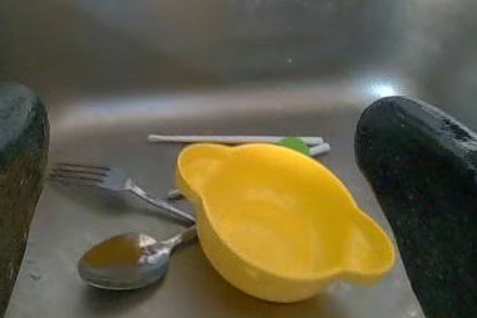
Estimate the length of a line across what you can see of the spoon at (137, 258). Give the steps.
Physical size ≈ 3.5 cm
Edges: (134, 233), (141, 288)
Size in the image = √((141 - 134)² + (288 - 233)²) = 55 px
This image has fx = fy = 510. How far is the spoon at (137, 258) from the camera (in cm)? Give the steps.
Distance = focal length × physical size / size in the image = 510 × 3.5 / 55 = 32.5 cm
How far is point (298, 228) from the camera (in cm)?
33.4
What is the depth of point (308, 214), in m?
0.340
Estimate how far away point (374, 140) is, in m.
0.095
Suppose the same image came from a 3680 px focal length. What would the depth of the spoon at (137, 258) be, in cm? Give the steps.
Distance = focal length × physical size / size in the image = 3680 × 3.5 / 55 = 234.2 cm
